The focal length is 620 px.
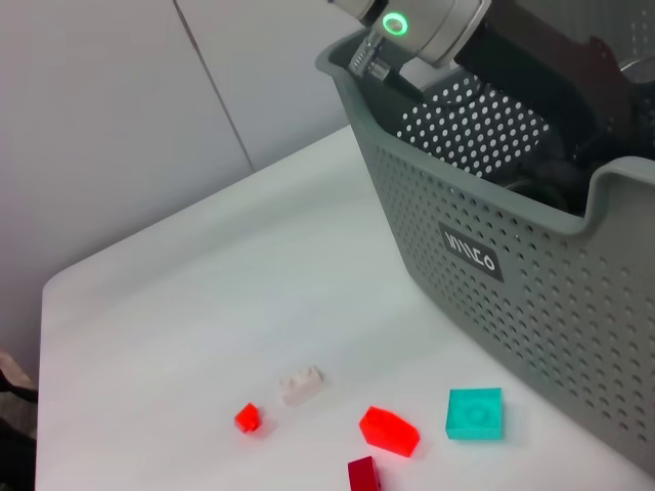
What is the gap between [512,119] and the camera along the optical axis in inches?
21.08

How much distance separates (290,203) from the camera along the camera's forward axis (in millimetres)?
698

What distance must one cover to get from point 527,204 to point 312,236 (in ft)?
1.203

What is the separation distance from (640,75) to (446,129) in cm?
15.8

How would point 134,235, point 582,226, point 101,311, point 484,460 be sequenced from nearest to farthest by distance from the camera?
point 582,226 < point 484,460 < point 101,311 < point 134,235

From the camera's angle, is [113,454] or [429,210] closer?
[429,210]

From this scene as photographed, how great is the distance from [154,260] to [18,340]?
0.251 meters

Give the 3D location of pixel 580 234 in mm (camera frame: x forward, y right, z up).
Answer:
(240, 95, 5)

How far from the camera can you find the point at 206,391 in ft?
1.594

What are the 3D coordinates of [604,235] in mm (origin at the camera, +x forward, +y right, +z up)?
(232, 100, 5)

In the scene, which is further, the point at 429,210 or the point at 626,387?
the point at 429,210

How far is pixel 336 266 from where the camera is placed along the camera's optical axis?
561 mm

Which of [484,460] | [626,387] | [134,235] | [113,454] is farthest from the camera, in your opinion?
[134,235]

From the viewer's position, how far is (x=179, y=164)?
0.802 m

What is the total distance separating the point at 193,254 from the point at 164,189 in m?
0.165

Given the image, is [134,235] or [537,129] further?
[134,235]

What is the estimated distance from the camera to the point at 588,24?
506 mm

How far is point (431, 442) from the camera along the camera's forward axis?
374 mm

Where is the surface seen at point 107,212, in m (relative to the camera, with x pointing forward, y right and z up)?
(0.787, -0.285, 0.046)

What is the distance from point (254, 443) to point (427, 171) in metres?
0.224

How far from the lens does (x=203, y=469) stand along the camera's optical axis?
42.2 centimetres

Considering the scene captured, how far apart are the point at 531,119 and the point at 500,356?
246 millimetres

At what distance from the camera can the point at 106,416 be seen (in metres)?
0.505
